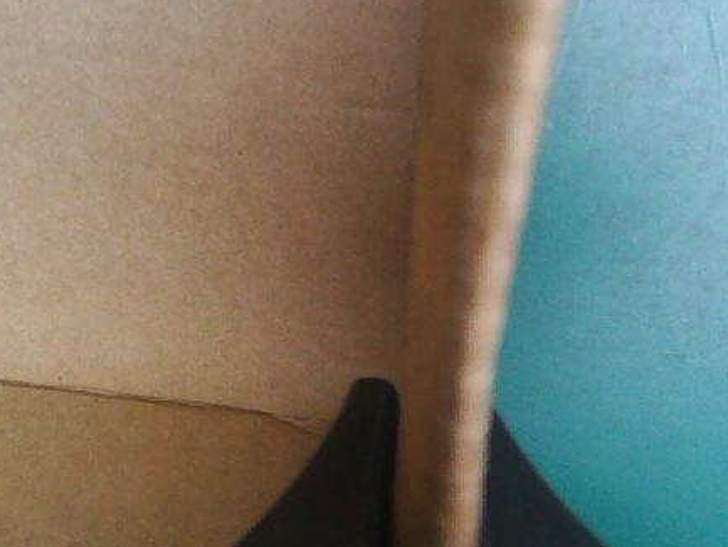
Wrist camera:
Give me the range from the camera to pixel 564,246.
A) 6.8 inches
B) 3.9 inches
A
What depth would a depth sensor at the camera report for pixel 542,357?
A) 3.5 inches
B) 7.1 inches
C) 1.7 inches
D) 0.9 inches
B
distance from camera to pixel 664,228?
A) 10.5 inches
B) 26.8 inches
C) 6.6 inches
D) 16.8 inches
C
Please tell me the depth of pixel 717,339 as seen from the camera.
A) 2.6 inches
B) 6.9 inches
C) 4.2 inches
B
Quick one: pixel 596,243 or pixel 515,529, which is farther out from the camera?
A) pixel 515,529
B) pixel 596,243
B
